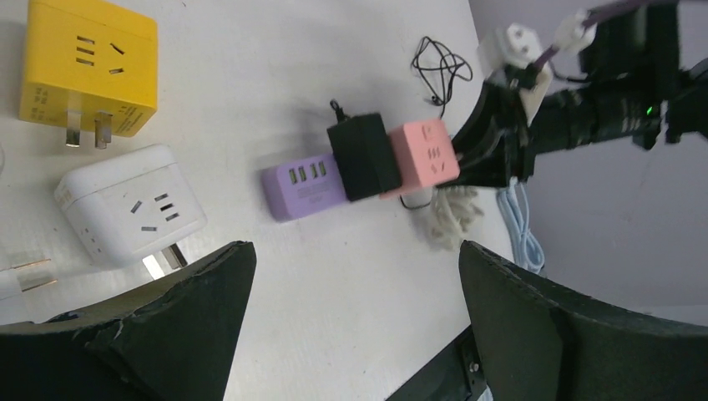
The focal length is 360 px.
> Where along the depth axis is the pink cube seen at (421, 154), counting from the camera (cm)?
Roughly 33 centimetres.
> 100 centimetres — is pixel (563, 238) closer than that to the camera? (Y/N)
Y
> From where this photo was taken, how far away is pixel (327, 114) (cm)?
Its depth is about 39 centimetres.
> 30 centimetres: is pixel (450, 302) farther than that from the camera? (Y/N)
Y
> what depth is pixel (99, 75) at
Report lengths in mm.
Around 192 millimetres.
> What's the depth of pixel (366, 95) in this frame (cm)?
Around 45 centimetres.
